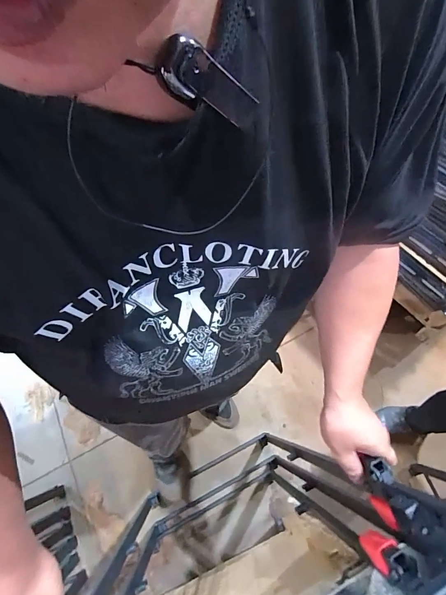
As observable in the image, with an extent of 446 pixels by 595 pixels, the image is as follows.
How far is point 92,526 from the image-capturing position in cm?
116.3

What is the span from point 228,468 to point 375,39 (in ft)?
4.309

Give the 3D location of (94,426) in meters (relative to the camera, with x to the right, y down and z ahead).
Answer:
(-0.512, 0.513, 1.274)

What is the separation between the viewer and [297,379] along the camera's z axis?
136.1cm

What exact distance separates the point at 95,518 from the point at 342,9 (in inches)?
59.11

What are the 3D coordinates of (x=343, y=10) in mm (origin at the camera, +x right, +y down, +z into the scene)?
(68, -162, 180)

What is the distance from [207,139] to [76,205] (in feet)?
0.283

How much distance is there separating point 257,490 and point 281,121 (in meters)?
1.321

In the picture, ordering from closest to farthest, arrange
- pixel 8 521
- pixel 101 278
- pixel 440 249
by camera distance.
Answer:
pixel 101 278, pixel 8 521, pixel 440 249

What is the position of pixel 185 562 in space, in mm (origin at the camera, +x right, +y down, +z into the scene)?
(-129, 911, 1101)

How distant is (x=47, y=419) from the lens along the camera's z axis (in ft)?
4.292

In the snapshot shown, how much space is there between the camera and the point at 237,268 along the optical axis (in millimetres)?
273

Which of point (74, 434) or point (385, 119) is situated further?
point (74, 434)

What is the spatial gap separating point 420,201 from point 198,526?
129.8 centimetres

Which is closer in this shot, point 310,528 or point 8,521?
point 8,521

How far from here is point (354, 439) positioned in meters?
0.433

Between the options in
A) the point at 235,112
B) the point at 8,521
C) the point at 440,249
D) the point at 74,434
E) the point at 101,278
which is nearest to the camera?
the point at 235,112

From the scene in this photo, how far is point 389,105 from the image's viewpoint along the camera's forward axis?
0.217 meters

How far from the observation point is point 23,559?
1.234 ft

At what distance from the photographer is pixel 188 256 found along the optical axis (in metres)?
0.259

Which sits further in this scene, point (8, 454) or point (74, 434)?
point (74, 434)

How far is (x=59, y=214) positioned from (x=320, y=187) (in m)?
0.180

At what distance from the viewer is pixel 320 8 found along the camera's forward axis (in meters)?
0.178
